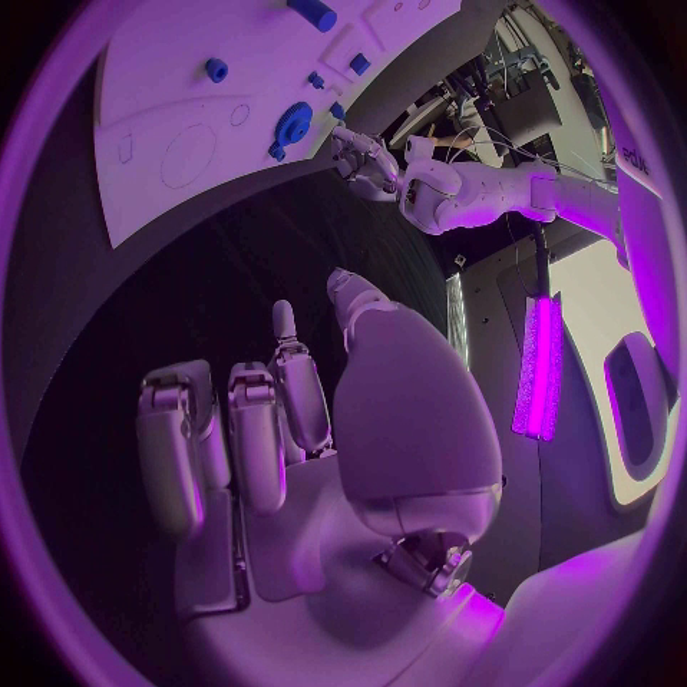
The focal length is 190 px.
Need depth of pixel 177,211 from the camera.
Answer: 0.17 meters
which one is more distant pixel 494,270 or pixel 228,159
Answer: pixel 494,270
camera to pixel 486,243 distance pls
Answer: 2.26 meters
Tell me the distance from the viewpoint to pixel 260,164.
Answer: 0.23 meters
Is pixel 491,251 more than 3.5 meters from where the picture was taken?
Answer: no
